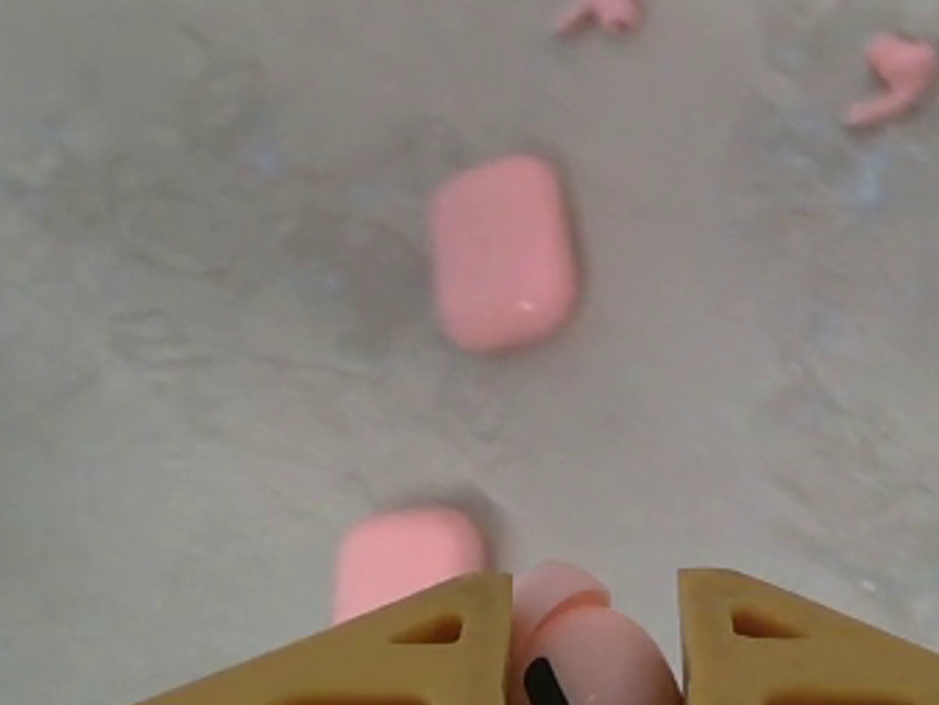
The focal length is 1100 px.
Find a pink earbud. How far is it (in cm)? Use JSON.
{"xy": [909, 65], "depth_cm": 31.1}
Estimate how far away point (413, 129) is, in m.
0.388
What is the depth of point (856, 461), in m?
0.287
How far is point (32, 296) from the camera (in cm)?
43.0
